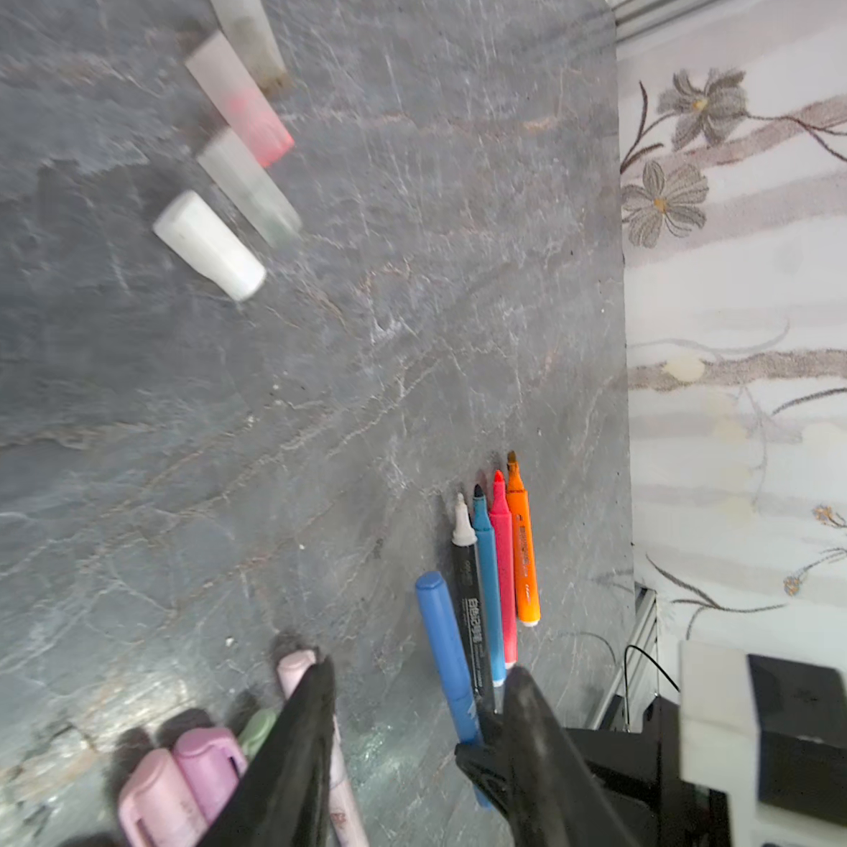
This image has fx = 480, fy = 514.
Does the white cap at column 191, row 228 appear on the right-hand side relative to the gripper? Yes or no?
No

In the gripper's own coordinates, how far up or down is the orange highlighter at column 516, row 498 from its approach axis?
Down: 109mm

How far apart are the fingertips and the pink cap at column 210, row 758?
100mm

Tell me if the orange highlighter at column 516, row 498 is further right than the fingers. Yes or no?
Yes

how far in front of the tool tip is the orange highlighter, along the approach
205mm

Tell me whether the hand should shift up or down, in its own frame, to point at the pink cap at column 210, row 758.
Down

